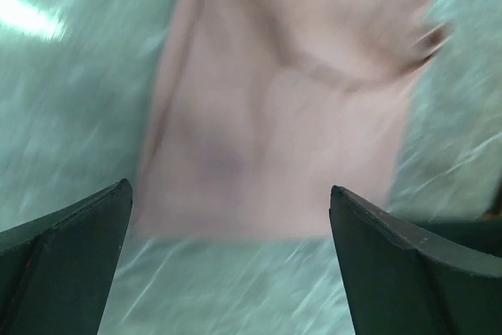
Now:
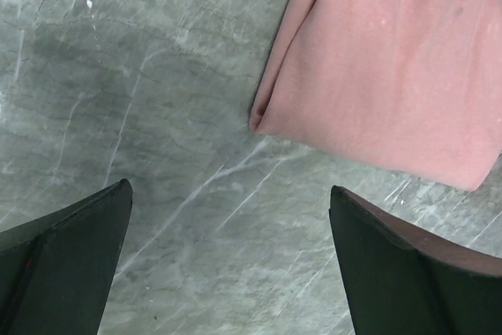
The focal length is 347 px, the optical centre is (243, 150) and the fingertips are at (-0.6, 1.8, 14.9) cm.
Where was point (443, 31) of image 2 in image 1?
[293, 123]
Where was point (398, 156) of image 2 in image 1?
[282, 224]
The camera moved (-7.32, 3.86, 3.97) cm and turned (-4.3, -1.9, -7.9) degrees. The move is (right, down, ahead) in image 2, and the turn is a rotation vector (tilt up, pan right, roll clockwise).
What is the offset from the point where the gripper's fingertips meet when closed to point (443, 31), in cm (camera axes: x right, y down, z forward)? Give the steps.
Same point in image 1: (293, 123)
Lens distortion: small
Corrected for the turn = (293, 123) rotated by (4.3, 1.9, 7.9) degrees = (310, 105)
Disparity in x = 310 - 443 = -133 px
Pixels from centre = 310 - 243 = 67 px
Depth = (focal length * move right - pixels from centre * move ahead) / disparity = (347 * (-7.32) - 67 * 3.97) / (-133) = (-2540.04 - 265.99) / (-133) = -2806.03 / (-133) = 21.1 cm
Right of the camera: about 12.4 cm
Down from the camera: about -7.4 cm
Offset = (right, down, depth) - fingertips = (12.4, -7.4, 21.1) - (-0.6, 1.8, 14.9) = (13.0, -9.2, 6.2) cm
If I closed now, would that point be between the fingertips? no
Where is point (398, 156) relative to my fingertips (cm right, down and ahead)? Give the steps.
Same point in image 1: (282, 224)
Lens distortion: small
Corrected for the turn = (282, 224) rotated by (4.3, 1.9, 7.9) degrees = (284, 203)
Disparity in x = 284 - 398 = -114 px
Pixels from centre = 284 - 243 = 41 px
Depth = (focal length * move right - pixels from centre * move ahead) / disparity = (347 * (-7.32) - 41 * 3.97) / (-114) = (-2540.04 - 162.77) / (-114) = -2702.81 / (-114) = 23.7 cm
Right of the camera = (x - centre x) * depth / focal length = (398 - 243) * 23.7 / 347 = 10.6 cm
Down from the camera = (y - centre y) * depth / focal length = (156 - 150) * 23.7 / 347 = 0.4 cm
Offset = (right, down, depth) - fingertips = (10.6, 0.4, 23.7) - (-0.6, 1.8, 14.9) = (11.2, -1.4, 8.8) cm
If I closed now, would that point be between the fingertips? no
